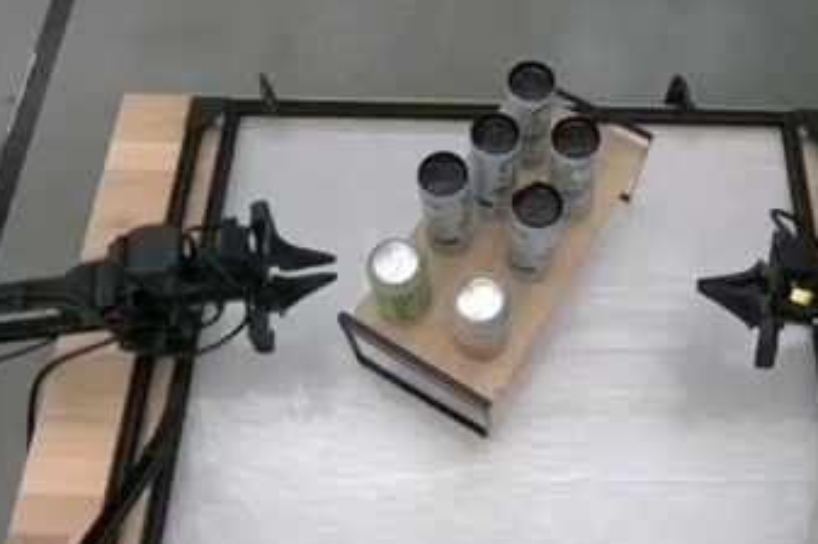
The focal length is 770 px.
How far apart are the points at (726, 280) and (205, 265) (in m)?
0.613
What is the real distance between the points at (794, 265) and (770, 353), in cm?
9.9
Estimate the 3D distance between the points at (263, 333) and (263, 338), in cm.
0.8
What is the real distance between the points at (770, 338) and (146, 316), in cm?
71.6
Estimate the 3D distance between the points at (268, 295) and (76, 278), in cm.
21.7
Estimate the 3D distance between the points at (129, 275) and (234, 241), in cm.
12.2
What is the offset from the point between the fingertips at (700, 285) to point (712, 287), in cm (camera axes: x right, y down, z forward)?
1.0, 0.2, -1.6
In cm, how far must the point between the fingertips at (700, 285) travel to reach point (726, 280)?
3.2
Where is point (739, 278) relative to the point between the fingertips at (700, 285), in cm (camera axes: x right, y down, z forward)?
4.2, -1.0, -1.7
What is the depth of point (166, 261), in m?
0.804
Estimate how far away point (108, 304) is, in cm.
85.6
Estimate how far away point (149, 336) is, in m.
0.926
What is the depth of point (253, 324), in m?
0.845
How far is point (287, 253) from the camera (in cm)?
91.4
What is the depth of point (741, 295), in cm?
90.6
